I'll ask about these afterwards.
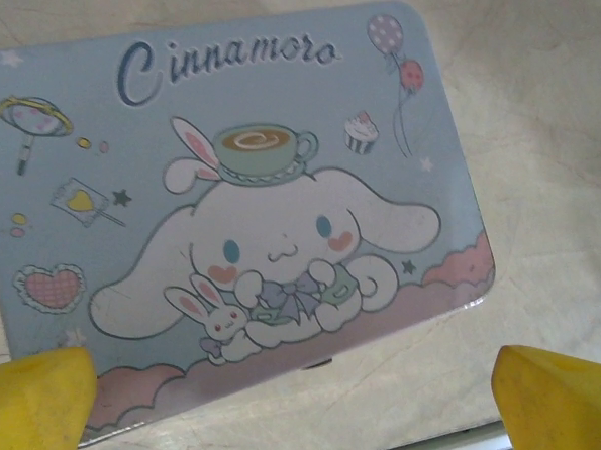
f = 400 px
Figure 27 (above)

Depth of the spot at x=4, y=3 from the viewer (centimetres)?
19.2 cm.
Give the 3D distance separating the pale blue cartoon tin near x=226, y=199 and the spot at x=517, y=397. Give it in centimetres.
10.0 cm.
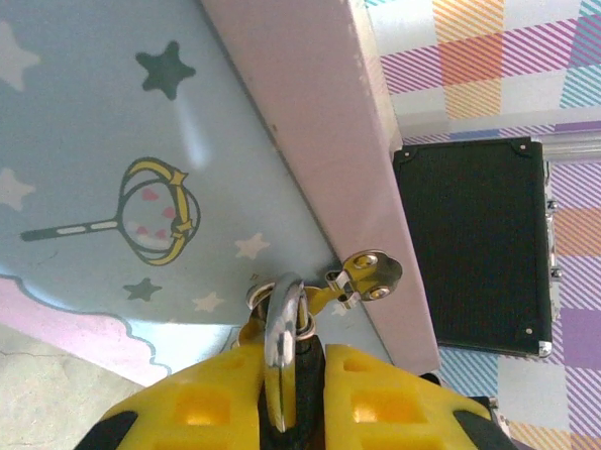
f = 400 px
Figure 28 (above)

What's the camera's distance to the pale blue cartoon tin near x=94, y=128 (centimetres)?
7.0 cm.
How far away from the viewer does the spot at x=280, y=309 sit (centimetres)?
7.9 cm.
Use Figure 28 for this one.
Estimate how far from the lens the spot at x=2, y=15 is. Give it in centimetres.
5.6 cm.
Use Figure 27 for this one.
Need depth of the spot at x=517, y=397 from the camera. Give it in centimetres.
8.7 cm.
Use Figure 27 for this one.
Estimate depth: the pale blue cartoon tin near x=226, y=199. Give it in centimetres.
13.7 cm.
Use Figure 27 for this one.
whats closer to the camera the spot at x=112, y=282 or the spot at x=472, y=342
The spot at x=112, y=282.
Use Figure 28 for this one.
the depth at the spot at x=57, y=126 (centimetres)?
6.9 cm.
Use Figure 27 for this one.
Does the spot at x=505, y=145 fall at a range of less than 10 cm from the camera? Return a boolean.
False
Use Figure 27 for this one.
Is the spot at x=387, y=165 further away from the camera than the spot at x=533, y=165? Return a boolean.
False
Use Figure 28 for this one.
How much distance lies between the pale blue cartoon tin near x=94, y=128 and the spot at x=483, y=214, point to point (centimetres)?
55.3 cm.
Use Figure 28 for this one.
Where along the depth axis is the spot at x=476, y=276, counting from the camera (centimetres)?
51.6 cm.
